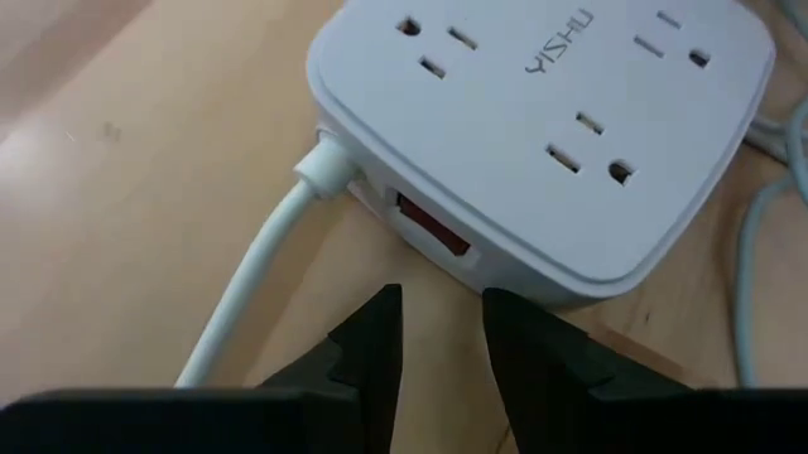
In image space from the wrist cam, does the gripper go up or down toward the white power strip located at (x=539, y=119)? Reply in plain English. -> From the wrist cam's viewpoint, getting the tool on the white power strip located at (x=539, y=119) means going up.
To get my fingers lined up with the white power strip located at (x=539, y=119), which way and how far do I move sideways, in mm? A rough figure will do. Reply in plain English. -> The left/right displacement of the white power strip located at (x=539, y=119) relative to the tool tip is 19 mm to the right.
